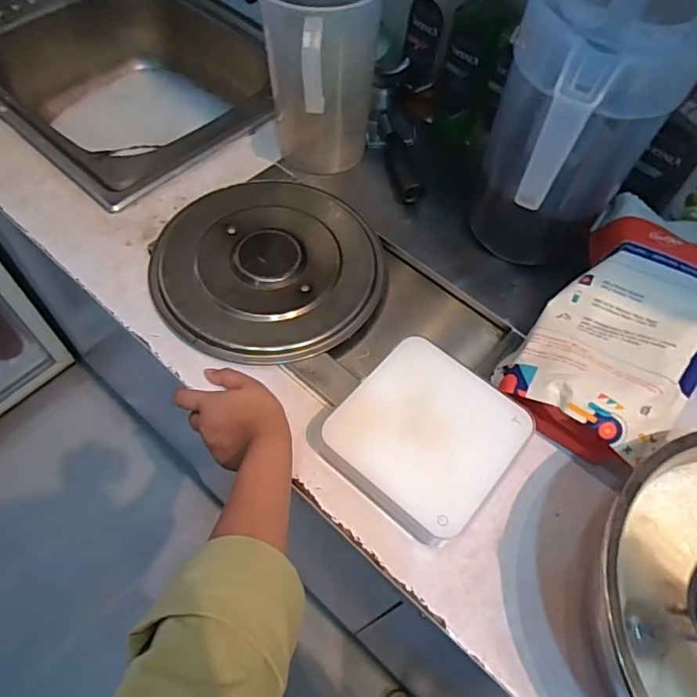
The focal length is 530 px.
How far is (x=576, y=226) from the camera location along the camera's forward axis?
65.0 cm

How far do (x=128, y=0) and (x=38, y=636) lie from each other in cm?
144.9

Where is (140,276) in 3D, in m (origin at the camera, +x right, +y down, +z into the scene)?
(-0.245, -0.085, 0.624)

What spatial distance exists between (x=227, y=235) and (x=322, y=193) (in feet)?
0.461

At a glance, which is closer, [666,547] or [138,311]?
[666,547]

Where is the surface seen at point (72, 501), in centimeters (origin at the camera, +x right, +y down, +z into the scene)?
(-73.4, 40.7, 141.0)

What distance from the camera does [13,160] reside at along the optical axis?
698 millimetres

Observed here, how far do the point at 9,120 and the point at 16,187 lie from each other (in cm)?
14.3

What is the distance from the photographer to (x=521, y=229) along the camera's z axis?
2.073 ft

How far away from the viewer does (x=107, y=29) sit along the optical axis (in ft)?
3.138

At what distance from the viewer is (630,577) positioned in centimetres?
40.0

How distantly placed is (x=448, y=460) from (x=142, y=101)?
898 mm

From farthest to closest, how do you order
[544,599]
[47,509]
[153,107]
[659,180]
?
[47,509], [153,107], [659,180], [544,599]

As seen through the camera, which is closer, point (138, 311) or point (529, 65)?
point (529, 65)

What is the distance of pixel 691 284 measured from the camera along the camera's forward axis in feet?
1.717

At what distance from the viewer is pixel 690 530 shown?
0.425 m

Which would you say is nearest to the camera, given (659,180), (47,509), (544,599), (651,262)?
(544,599)

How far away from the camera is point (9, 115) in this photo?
0.750m

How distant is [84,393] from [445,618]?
4.489 ft

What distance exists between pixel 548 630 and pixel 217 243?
20.63 inches

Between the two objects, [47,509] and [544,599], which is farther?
[47,509]

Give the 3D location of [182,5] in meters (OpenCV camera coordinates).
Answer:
(-0.290, -0.601, 0.928)

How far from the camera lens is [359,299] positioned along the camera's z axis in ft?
2.007
